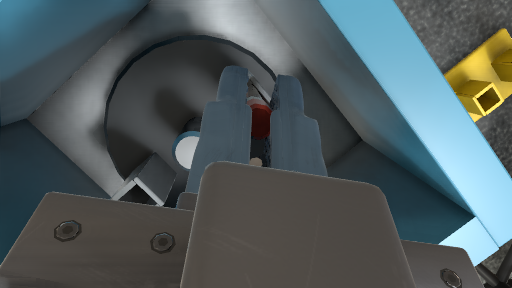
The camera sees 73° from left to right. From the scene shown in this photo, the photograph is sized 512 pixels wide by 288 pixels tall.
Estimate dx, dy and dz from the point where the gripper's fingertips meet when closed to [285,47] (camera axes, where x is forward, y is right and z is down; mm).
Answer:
(82, 20, -46)

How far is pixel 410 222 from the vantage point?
0.162 meters

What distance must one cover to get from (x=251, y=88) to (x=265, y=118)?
70mm

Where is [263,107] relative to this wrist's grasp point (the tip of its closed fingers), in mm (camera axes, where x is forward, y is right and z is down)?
(-21, 3, 7)

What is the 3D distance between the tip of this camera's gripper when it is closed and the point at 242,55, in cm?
7.8

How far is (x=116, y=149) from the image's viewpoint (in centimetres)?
23.5

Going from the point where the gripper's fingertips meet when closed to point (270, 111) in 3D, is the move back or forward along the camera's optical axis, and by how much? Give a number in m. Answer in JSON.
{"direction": "back", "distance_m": 0.020}

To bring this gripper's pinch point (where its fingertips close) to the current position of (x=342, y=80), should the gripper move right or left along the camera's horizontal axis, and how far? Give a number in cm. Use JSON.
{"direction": "right", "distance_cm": 4.2}

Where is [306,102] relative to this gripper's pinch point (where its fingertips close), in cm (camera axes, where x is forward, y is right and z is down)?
(9.3, 3.6, -0.9)

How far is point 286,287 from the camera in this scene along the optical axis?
0.138 feet

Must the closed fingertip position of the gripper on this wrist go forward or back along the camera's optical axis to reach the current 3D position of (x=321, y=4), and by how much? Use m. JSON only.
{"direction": "back", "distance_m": 0.042}

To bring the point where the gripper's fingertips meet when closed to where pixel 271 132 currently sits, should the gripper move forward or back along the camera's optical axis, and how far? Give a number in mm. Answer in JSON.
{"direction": "back", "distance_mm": 37}

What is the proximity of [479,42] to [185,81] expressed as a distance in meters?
0.282

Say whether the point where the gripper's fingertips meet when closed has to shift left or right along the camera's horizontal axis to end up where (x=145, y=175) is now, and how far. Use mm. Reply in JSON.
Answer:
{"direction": "left", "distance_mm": 64}

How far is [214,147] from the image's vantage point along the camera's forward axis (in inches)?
4.12

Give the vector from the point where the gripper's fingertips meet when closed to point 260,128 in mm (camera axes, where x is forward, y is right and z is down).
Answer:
(-20, 1, 15)

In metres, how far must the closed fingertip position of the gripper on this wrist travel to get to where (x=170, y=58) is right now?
0.092

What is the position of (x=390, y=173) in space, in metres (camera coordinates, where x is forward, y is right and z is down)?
(0.203, 0.079, 0.017)

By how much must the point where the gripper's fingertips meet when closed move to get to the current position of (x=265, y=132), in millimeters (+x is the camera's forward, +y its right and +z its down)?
(-19, 3, 17)
